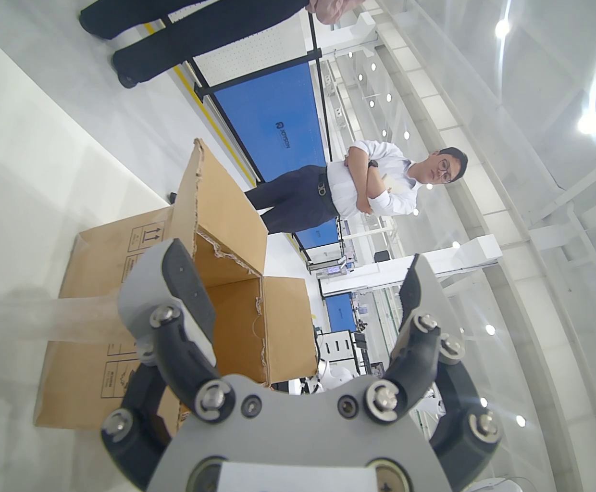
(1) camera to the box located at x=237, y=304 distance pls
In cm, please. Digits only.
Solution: 53.4
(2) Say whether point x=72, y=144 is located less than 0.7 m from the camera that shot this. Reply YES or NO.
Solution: YES
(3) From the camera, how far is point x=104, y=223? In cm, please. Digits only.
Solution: 35.7
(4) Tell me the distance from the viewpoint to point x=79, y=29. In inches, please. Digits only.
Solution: 38.2
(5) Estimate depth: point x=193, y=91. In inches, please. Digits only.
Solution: 80.4
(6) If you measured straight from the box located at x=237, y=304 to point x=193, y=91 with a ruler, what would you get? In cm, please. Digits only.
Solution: 231.0
